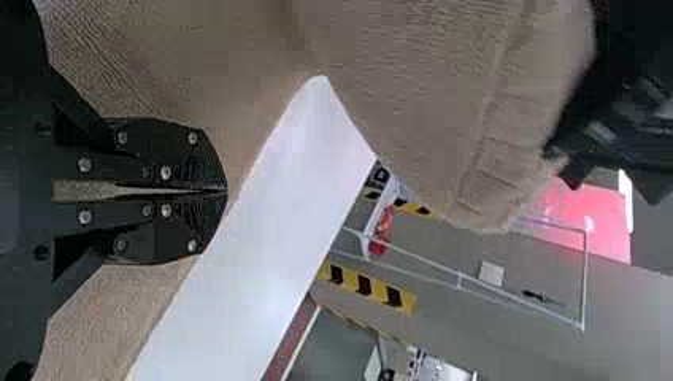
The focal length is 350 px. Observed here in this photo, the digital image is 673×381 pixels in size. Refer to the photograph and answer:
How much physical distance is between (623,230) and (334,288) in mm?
1806

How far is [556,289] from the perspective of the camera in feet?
6.231

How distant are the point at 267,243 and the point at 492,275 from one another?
76.12 inches

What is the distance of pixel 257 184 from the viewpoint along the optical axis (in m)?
0.331

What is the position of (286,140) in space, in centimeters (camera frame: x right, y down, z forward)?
(-5.7, -5.0, 35.5)

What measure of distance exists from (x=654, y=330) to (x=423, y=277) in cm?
113.6

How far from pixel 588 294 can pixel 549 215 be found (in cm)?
51.6

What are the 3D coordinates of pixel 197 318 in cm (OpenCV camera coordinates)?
(-12.6, 11.3, 30.1)

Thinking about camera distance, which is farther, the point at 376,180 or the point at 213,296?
the point at 376,180

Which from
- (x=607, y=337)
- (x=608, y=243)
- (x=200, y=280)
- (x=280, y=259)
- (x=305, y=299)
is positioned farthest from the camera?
(x=305, y=299)

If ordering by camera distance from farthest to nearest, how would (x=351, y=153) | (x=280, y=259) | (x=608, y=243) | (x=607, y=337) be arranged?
(x=608, y=243), (x=607, y=337), (x=351, y=153), (x=280, y=259)

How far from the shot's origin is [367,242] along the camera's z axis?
1.939m

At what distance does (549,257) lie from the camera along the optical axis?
6.609 feet

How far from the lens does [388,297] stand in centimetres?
202.9

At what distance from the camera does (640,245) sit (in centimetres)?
388.1

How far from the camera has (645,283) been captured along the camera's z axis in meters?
1.836

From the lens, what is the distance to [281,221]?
38.4 centimetres

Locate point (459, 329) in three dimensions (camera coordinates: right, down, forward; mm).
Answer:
(654, 780, 1904)

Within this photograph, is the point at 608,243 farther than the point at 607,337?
Yes

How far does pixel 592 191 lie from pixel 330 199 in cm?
242.6

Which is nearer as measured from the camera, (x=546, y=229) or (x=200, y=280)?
(x=200, y=280)

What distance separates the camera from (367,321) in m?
2.528

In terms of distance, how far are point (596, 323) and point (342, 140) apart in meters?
1.983
